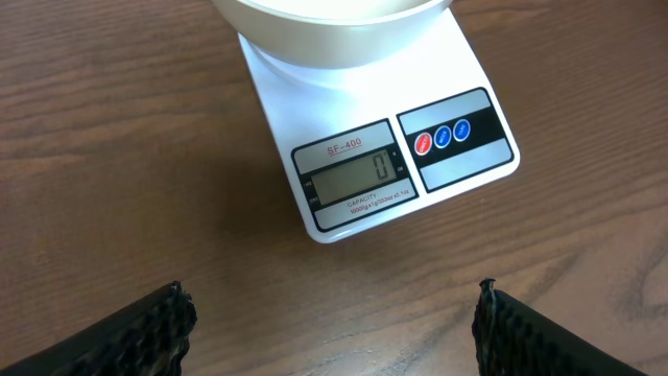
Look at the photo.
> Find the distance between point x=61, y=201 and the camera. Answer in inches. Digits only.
8.5
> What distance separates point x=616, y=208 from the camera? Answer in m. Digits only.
0.237
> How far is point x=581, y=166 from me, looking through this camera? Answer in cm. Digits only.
24.4
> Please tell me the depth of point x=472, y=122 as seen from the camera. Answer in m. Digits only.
0.227
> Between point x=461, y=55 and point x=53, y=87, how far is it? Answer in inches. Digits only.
11.3
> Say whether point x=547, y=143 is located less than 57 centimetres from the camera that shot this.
yes
